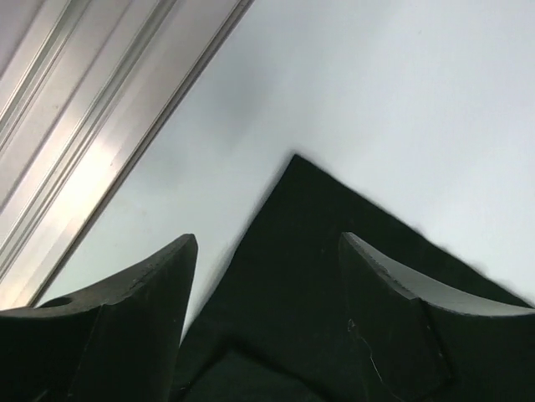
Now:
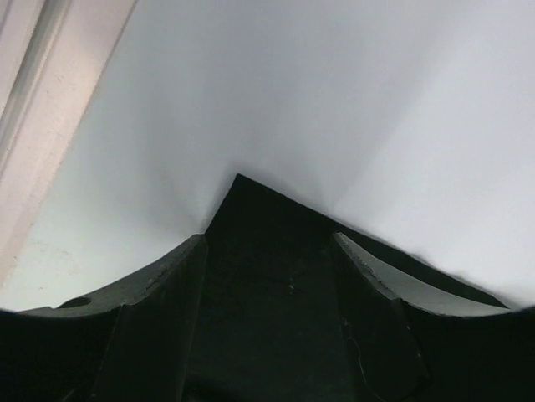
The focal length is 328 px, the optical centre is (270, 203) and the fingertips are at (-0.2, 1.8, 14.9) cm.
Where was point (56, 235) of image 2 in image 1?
[139, 198]
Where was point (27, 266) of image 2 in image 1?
[110, 224]
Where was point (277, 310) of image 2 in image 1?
[309, 271]
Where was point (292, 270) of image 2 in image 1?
[326, 236]
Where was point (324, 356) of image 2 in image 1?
[339, 314]
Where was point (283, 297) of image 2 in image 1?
[315, 260]
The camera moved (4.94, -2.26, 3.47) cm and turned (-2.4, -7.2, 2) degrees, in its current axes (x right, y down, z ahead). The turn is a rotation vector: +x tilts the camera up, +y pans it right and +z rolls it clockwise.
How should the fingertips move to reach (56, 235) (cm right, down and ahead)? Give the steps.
Same point in image 1: (139, 198)
Lens distortion: small
Without the rotation = (139, 198) rotated by (2.4, 7.2, -2) degrees = (184, 188)
Parallax in x = 184 - 56 = 128 px
Pixels from centre = 184 - 270 = -86 px
Depth = (focal length * move right - pixels from centre * move ahead) / parallax = (328 * 4.94 - (-86) * 3.47) / 128 = (1620.32 - (-298.42)) / 128 = 1918.74 / 128 = 15.0 cm
Right of the camera = (x - centre x) * depth / focal length = (56 - 270) * 15.0 / 328 = -9.8 cm
Down from the camera = (y - centre y) * depth / focal length = (235 - 203) * 15.0 / 328 = 1.5 cm
Offset = (right, down, depth) - fingertips = (-9.8, 1.5, 15.0) - (-0.2, 1.8, 14.9) = (-9.6, -0.3, 0.1) cm
Between the fingers? no
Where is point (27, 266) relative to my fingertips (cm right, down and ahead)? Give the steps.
Same point in image 1: (110, 224)
Lens distortion: small
Without the rotation = (110, 224) rotated by (2.4, 7.2, -2) degrees = (159, 214)
Parallax in x = 159 - 27 = 132 px
Pixels from centre = 159 - 270 = -111 px
Depth = (focal length * move right - pixels from centre * move ahead) / parallax = (328 * 4.94 - (-111) * 3.47) / 132 = (1620.32 - (-385.17)) / 132 = 2005.49 / 132 = 15.2 cm
Right of the camera ~ -11.4 cm
Down from the camera ~ 3.0 cm
Offset = (right, down, depth) - fingertips = (-11.4, 3.0, 15.2) - (-0.2, 1.8, 14.9) = (-11.2, 1.2, 0.3) cm
Between the fingers? no
